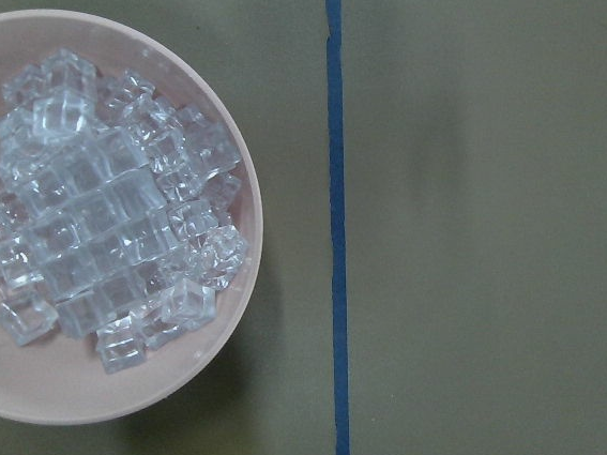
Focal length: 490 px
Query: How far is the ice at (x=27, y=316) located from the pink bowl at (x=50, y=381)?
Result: I get 42 millimeters.
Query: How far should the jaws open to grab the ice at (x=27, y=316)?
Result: Something like 29 millimeters.
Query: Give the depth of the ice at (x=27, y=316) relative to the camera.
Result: It's roughly 293 millimeters from the lens.
